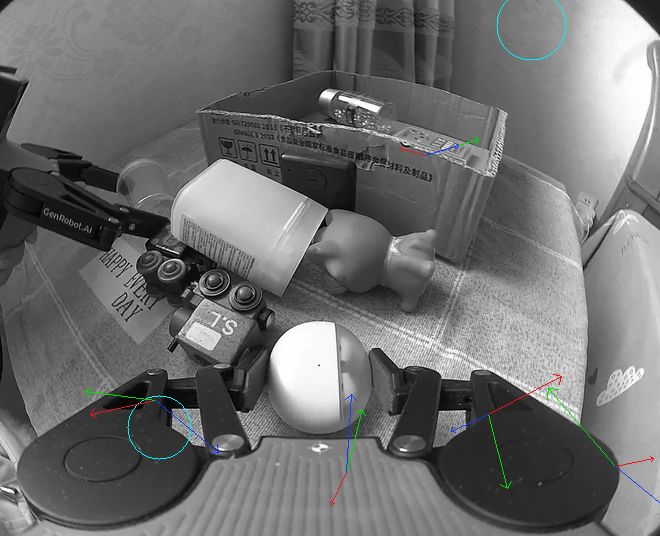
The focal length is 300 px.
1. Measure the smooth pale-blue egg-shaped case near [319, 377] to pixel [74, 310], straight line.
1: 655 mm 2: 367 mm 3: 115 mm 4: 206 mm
4
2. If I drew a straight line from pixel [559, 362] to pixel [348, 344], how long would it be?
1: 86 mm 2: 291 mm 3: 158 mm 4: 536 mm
3
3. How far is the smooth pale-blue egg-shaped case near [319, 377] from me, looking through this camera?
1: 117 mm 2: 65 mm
1
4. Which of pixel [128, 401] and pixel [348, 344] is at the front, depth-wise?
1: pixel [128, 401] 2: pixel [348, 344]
1
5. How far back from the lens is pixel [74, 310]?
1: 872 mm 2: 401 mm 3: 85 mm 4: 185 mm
4
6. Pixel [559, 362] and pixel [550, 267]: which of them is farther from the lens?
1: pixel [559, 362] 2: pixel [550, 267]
2
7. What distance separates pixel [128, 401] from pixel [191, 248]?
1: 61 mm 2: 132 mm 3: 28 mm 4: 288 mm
2
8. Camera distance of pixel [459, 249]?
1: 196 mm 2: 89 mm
1
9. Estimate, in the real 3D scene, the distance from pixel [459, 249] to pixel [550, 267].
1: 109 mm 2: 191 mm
1
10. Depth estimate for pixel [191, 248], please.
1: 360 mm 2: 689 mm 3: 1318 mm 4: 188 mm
4
